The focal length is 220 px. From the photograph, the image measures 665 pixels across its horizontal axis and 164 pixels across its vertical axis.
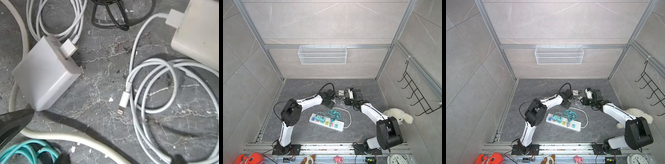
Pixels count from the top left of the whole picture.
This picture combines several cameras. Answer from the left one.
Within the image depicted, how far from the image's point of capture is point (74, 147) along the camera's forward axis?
238 mm

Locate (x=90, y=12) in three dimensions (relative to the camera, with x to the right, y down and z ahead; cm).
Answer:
(-2.1, -7.2, 23.8)

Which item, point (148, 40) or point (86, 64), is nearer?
point (148, 40)

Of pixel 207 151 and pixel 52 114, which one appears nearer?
pixel 207 151

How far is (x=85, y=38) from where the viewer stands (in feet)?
0.783

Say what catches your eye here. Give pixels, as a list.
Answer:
- black cable (123, 5)

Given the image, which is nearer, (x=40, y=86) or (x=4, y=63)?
(x=40, y=86)

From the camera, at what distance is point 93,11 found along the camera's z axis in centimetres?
23.5

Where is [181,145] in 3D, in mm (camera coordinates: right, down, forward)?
(60, 47, 195)

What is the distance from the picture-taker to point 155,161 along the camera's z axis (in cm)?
19.6

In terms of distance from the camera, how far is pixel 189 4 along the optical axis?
0.169 m

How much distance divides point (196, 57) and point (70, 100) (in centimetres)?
13.3

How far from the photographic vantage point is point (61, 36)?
0.252 meters

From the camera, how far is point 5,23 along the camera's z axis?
29.0 centimetres

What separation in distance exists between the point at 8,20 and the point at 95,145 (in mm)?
186

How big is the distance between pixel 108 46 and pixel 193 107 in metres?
0.097

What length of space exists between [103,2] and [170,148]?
146 mm

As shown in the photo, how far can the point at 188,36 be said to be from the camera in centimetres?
16.9
